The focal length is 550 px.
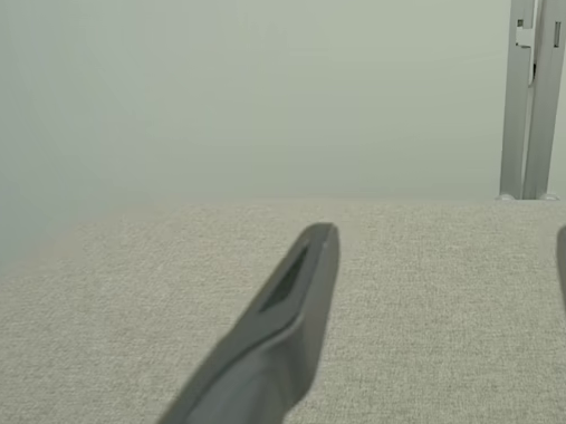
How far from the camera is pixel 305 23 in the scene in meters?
0.773

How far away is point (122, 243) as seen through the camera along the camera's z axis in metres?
0.512

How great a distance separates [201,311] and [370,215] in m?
0.179

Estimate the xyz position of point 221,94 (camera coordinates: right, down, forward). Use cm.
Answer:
(-8.5, -17.4, 84.8)

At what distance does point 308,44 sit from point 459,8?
0.217 m

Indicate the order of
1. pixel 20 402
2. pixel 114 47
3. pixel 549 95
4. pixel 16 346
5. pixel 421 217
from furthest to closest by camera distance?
pixel 114 47 > pixel 549 95 > pixel 421 217 > pixel 16 346 > pixel 20 402

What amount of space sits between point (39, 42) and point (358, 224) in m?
0.619

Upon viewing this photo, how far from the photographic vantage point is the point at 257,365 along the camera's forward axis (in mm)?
76

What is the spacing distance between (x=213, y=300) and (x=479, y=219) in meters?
0.232

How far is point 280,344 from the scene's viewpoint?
0.262ft

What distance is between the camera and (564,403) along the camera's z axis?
25.8cm

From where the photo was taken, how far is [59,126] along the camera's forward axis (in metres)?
0.930

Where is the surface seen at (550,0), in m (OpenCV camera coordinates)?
(0.358, -0.293, 0.678)

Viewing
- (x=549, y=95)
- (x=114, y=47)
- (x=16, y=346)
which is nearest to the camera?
(x=16, y=346)

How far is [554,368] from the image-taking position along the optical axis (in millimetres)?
279

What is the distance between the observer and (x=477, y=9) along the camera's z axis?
70.7cm

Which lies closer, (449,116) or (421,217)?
(421,217)

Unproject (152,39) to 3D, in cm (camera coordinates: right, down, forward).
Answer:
(-17.7, -24.4, 83.5)

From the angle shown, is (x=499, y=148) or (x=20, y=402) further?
(x=499, y=148)

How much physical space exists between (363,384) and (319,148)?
1.913 feet

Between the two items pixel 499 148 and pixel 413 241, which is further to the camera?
pixel 499 148

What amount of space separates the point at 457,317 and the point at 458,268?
59 millimetres

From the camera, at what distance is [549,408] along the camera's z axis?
258mm
